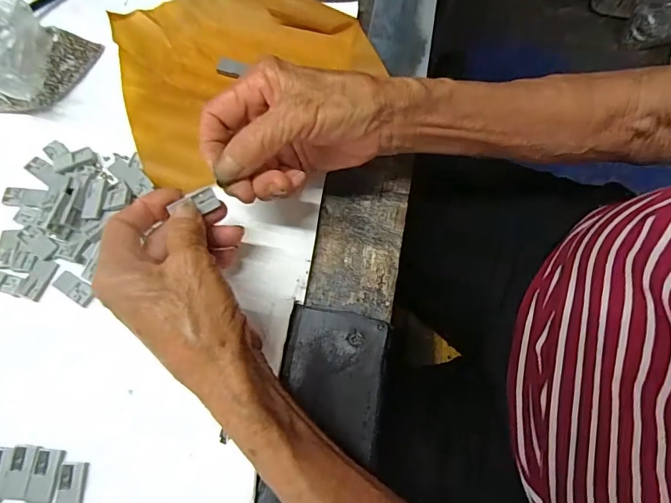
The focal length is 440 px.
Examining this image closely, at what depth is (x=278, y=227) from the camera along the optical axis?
0.297 meters

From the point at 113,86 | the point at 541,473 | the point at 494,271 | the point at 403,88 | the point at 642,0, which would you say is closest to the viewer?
the point at 403,88

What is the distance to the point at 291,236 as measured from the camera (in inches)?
11.54

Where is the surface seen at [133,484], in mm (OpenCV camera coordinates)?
(-114, 131, 242)

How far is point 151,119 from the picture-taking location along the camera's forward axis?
318mm

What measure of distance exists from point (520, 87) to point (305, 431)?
0.807ft

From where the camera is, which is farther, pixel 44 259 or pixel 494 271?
pixel 494 271

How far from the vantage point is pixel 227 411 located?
0.184m

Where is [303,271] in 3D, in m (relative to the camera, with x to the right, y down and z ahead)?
(-0.021, 0.013, 0.285)

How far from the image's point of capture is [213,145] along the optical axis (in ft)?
0.820

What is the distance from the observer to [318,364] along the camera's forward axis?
256mm

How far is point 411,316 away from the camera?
501mm

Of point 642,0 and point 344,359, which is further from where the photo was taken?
point 642,0

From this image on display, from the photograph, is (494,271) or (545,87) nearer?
(545,87)

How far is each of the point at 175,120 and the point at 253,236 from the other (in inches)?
4.20

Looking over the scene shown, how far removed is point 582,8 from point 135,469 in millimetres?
1663

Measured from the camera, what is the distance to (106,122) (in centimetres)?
33.9

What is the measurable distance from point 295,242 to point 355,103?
0.098m

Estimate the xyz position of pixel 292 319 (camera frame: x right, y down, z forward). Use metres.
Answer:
(-0.027, 0.042, 0.269)

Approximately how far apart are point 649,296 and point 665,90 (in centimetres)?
13.5

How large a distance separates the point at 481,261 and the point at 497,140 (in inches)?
9.25

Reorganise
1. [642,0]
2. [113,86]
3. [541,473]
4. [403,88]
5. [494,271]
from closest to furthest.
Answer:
[403,88]
[541,473]
[113,86]
[494,271]
[642,0]

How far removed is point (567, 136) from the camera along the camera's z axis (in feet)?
0.984
